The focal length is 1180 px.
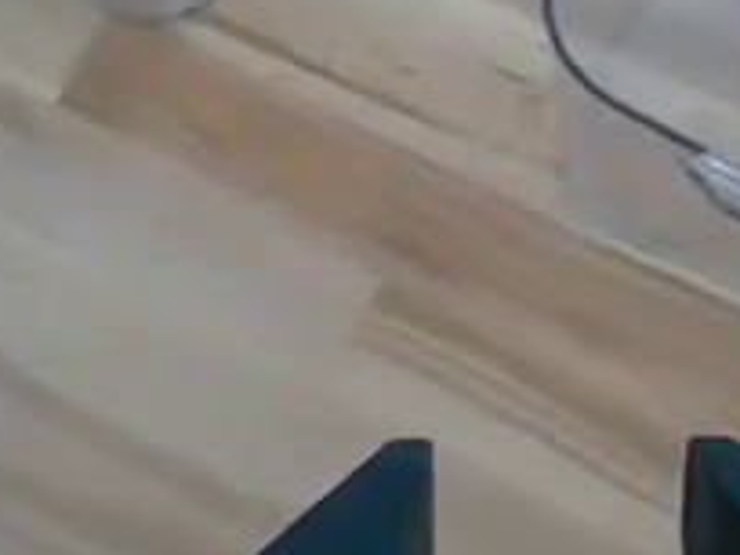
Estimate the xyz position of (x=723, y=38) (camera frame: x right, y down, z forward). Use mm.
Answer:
(113, -76, 368)

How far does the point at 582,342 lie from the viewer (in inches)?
13.64

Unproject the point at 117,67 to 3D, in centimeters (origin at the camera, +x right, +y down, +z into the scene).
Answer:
(-7.9, -6.7, 38.1)

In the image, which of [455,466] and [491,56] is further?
[491,56]

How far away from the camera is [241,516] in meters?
0.340

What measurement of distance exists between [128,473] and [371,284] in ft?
0.293

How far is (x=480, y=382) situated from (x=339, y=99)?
100 mm

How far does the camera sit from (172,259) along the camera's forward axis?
36.3 centimetres

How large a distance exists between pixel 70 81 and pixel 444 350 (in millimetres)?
147

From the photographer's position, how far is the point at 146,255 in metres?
0.364

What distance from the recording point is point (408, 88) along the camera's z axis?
0.372 metres

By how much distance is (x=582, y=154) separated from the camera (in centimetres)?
36.2

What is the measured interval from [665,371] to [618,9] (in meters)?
0.118

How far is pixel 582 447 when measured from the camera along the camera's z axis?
0.338 m

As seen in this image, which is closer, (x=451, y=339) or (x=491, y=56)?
(x=451, y=339)

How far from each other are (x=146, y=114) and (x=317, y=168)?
0.187 feet

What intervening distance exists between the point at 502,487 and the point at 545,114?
117 mm

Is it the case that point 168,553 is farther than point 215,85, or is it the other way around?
point 215,85

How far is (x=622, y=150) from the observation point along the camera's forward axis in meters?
0.361

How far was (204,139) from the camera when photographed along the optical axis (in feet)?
1.222

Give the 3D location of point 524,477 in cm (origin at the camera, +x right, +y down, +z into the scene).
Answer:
(4.5, 5.8, 33.7)
